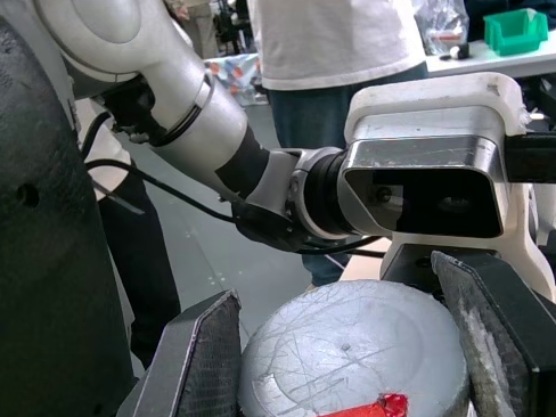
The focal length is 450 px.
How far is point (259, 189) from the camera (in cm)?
34.0
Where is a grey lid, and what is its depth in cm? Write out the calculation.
Position in the image: (351, 342)
Edge pixels: (239, 390), (466, 380)
Apparent size = sqrt((466 - 239)^2 + (390 - 380)^2) = 227 px
Actual size: about 4.2 cm
Distance = focal length * actual size / apparent size = 450 * 4.2 / 227 = 8.3 cm
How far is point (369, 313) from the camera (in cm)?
9.7
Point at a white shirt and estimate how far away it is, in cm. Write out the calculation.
Position in the image: (320, 40)
Edge pixels: (258, 42), (420, 42)
Apparent size = 420 - 258 = 162 px
Actual size: about 39.2 cm
Distance = focal length * actual size / apparent size = 450 * 39.2 / 162 = 108.9 cm
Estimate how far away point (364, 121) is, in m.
0.138
